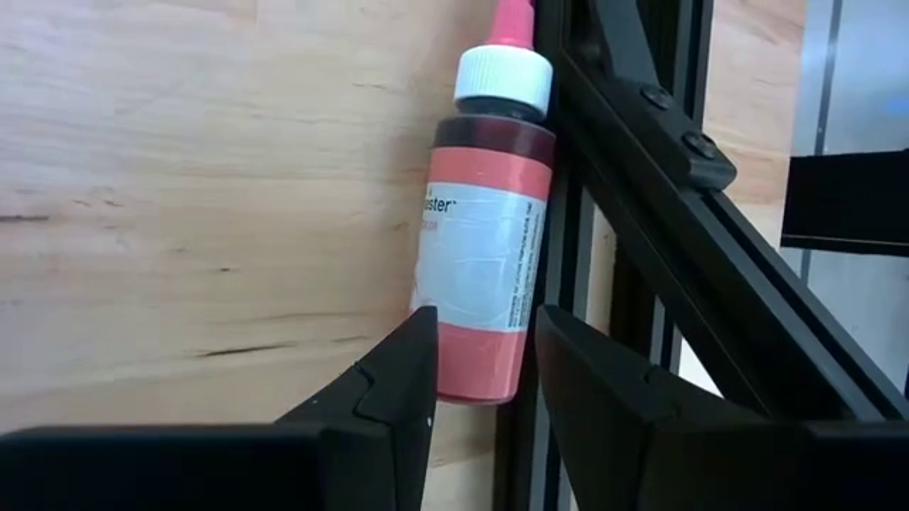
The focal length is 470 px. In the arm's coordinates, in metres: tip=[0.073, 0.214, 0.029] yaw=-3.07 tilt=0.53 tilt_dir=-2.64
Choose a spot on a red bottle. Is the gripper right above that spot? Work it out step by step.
Red bottle: at (487, 254)
Where the gripper would land: (462, 316)
Error right in the image ≈ 0.008 m
Error up in the image ≈ 0.016 m
Image right, in the arm's axes = (cos(yaw), sin(yaw)) = (cos(-3.07), sin(-3.07)) = (-0.997, -0.072)
Image up, in the arm's axes = (-sin(yaw), cos(yaw)) = (0.072, -0.997)
Move = error right × image right + error up × image up = 0.008 × (-0.997, -0.072) + 0.016 × (0.072, -0.997) = (-0.007, -0.017) m
New position = tip + move = (0.073, 0.214) + (-0.007, -0.017) = (0.066, 0.197) m
Distance to move = √((-0.007)² + (-0.017)²) = 0.018 m
Lined up (within 0.02 m)? 0.018 < 0.02, so yes
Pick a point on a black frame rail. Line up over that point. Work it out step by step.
Black frame rail: at (627, 169)
Where the gripper would land: (462, 316)
Error right in the image ≈ 0.040 m
Error up in the image ≈ 0.039 m
Image right, in the arm's axes = (cos(yaw), sin(yaw)) = (cos(-3.07), sin(-3.07)) = (-0.997, -0.072)
Image up, in the arm's axes = (-sin(yaw), cos(yaw)) = (0.072, -0.997)
Move = error right × image right + error up × image up = 0.040 × (-0.997, -0.072) + 0.039 × (0.072, -0.997) = (-0.037, -0.042) m
New position = tip + move = (0.073, 0.214) + (-0.037, -0.042) = (0.036, 0.172) m
Distance to move = √((-0.037)² + (-0.042)²) = 0.056 m
Lined up before the move (within 0.02 m)? 0.056 ≥ 0.02, so no
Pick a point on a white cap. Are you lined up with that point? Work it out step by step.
White cap: at (503, 74)
Where the gripper would land: (462, 316)
Error right in the image ≈ 0.021 m
Error up in the image ≈ 0.067 m
Image right, in the arm's axes = (cos(yaw), sin(yaw)) = (cos(-3.07), sin(-3.07)) = (-0.997, -0.072)
Image up, in the arm's axes = (-sin(yaw), cos(yaw)) = (0.072, -0.997)
Move = error right × image right + error up × image up = 0.021 × (-0.997, -0.072) + 0.067 × (0.072, -0.997) = (-0.016, -0.068) m
New position = tip + move = (0.073, 0.214) + (-0.016, -0.068) = (0.057, 0.146) m
Distance to move = √((-0.016)² + (-0.068)²) = 0.070 m
Lined up (within 0.02 m)? 0.070 ≥ 0.02, so no
